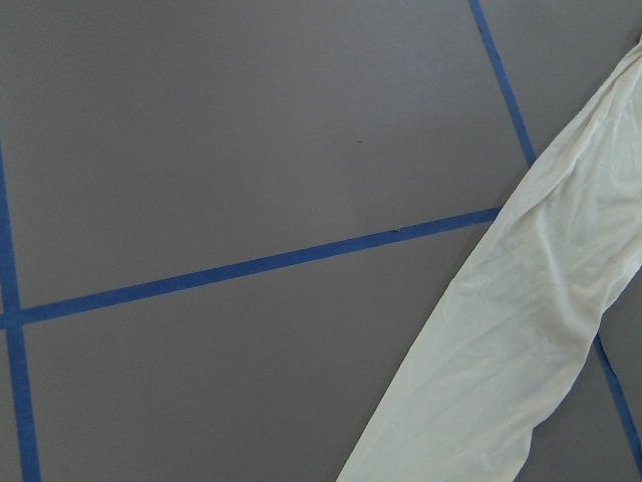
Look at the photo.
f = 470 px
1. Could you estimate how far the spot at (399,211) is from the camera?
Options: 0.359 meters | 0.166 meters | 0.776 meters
0.359 meters
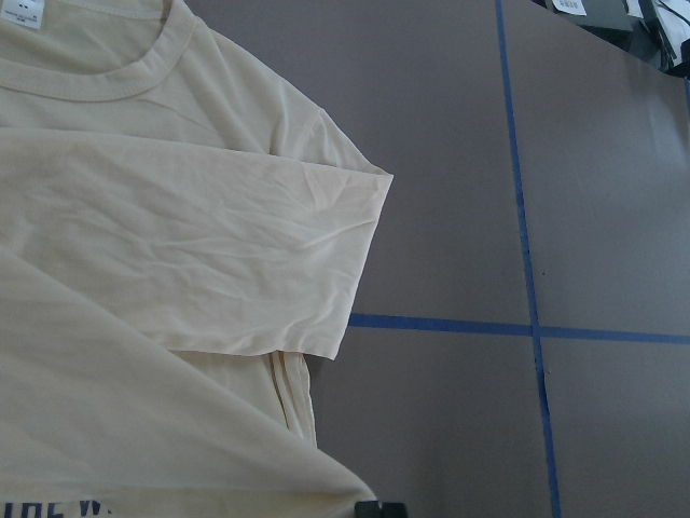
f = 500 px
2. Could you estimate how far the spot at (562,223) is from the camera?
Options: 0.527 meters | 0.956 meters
0.527 meters
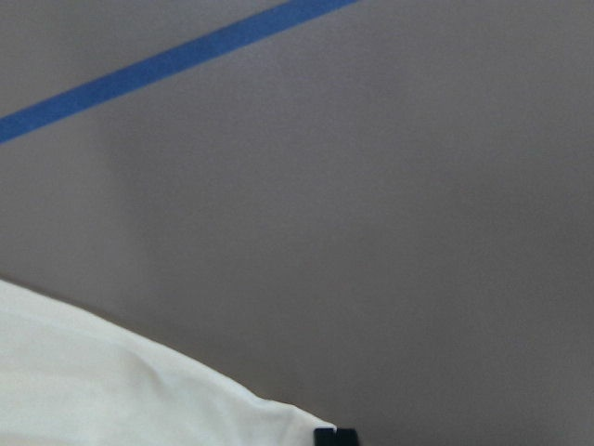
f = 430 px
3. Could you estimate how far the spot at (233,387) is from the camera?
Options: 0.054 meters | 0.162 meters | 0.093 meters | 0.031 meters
0.162 meters
